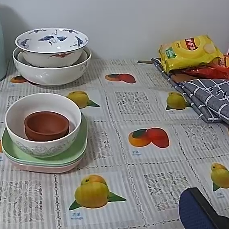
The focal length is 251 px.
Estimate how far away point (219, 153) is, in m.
0.46
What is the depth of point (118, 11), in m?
0.67
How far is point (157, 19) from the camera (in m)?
0.70
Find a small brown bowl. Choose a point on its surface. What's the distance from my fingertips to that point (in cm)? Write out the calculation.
Where the fingertips would meet: at (84, 187), depth ≈ 13.1 cm
Small brown bowl: at (47, 126), depth ≈ 40.3 cm
Ahead = object depth - fingertip depth = 40.3 - 13.1 = 27.2 cm
Right of the fingertips ≈ -6.1 cm
Down from the fingertips ≈ -2.7 cm
Total distance = sqrt(ahead^2 + right^2 + down^2) = sqrt(27.2^2 + (-6.1)^2 + (-2.7)^2) = 28.0 cm
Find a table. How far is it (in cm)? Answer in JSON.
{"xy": [170, 184], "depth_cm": 39.2}
